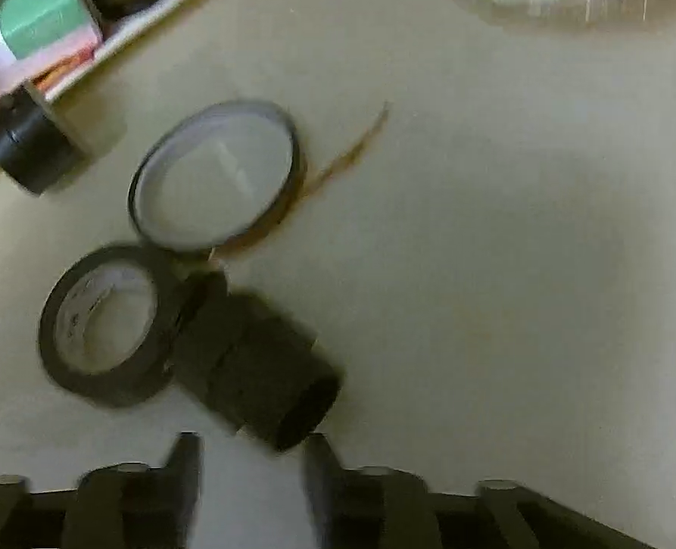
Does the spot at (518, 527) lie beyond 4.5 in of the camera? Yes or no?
no
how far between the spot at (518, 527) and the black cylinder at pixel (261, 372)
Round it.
Somewhere around 5 in.
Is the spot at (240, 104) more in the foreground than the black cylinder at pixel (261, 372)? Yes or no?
no
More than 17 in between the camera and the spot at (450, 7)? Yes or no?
no
